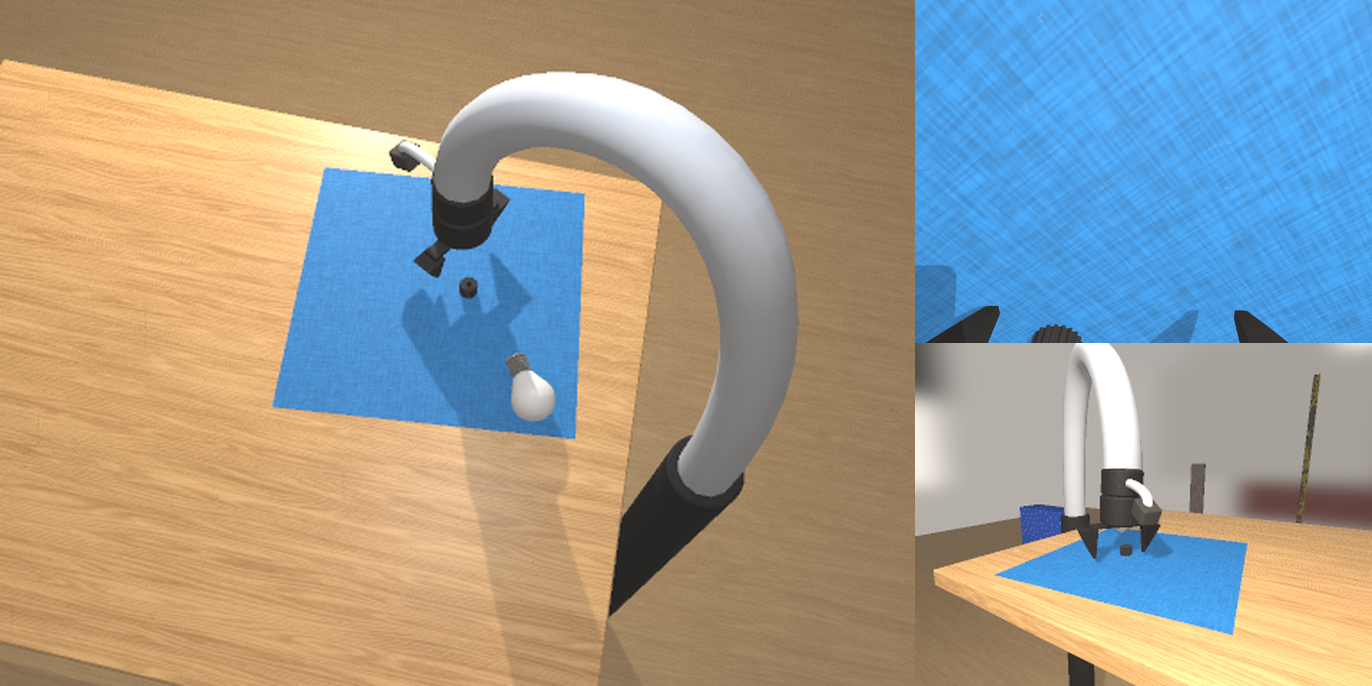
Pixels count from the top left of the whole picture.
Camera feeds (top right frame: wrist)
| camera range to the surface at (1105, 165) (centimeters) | 11.0 |
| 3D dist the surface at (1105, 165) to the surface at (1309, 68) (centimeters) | 7.3 |
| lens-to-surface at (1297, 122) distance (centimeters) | 10.5 |
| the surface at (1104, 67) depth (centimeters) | 9.6 |
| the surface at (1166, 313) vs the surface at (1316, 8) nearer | surface at (1316, 8) |
